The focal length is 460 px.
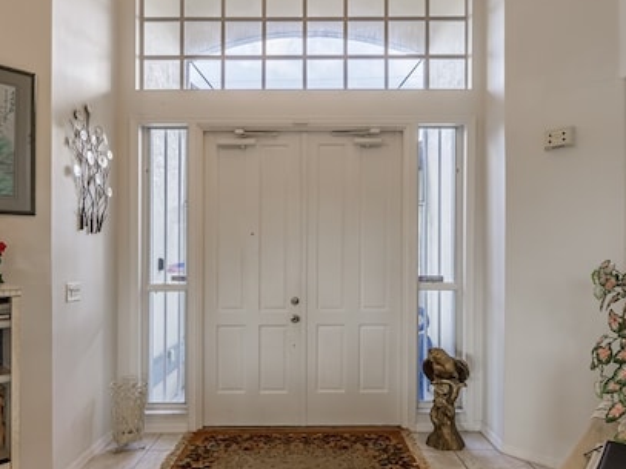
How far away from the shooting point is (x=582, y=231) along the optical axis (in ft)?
9.63

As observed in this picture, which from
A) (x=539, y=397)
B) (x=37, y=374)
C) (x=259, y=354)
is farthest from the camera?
(x=259, y=354)

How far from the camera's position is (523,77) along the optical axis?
10.2 feet

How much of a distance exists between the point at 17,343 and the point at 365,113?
2698 mm

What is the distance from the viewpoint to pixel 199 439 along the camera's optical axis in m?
3.32

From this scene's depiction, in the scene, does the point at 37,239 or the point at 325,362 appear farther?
the point at 325,362

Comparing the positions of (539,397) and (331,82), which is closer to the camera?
(539,397)

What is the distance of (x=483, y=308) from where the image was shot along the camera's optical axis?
350 centimetres

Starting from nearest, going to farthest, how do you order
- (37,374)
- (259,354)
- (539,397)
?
(37,374)
(539,397)
(259,354)

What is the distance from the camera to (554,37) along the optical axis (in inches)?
120

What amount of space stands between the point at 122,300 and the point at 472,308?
8.82 feet

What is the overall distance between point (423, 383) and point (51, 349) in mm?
2646

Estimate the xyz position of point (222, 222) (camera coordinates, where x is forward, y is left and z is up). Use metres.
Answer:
(3.57, 0.71, 0.09)

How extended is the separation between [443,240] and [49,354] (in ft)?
9.29

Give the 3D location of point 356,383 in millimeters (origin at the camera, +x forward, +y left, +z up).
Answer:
(3578, -338, -1174)

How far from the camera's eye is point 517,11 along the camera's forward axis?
314 centimetres

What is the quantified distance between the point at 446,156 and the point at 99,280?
2766mm

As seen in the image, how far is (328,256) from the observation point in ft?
11.8

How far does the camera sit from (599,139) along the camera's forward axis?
2906 mm

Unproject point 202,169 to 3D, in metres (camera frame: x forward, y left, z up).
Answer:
(3.55, 0.86, 0.50)

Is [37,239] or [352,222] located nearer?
[37,239]

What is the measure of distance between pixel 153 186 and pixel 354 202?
62.7 inches

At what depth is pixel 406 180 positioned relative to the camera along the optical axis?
11.7 ft
